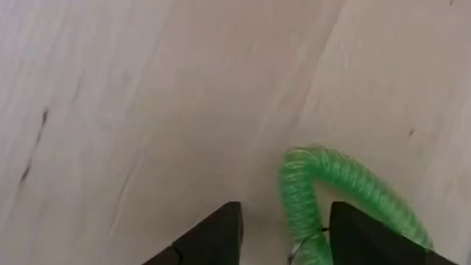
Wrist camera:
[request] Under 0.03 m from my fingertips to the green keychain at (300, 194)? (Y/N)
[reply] Y.
